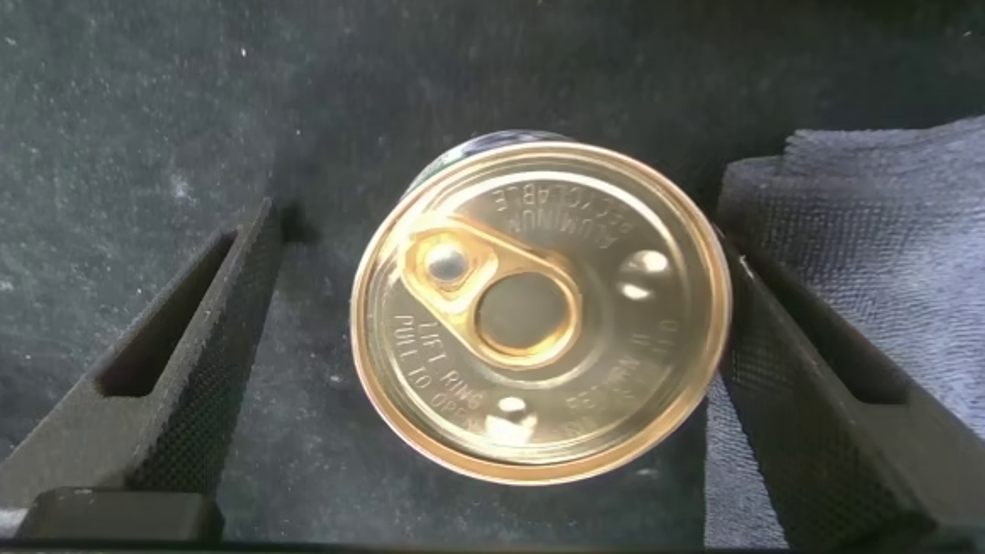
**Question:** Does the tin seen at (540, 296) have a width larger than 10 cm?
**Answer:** No

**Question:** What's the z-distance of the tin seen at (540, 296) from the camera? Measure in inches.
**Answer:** About 3.7 in

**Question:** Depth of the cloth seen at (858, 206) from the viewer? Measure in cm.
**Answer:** About 10.3 cm

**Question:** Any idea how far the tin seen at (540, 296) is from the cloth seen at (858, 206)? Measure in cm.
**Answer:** About 6.5 cm

